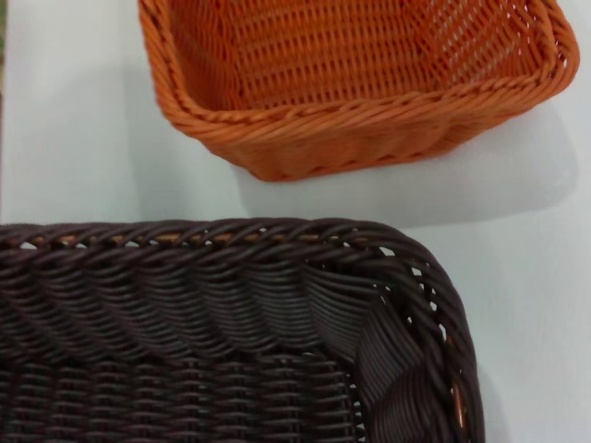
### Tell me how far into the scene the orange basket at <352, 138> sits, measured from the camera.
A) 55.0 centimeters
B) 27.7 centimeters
B

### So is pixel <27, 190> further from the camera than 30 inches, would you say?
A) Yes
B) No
B

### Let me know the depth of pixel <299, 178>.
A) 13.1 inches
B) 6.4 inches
A

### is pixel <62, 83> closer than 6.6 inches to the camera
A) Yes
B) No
B

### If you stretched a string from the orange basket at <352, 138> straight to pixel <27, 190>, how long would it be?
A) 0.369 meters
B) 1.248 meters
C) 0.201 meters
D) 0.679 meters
C

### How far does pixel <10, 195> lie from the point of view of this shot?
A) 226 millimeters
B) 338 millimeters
B

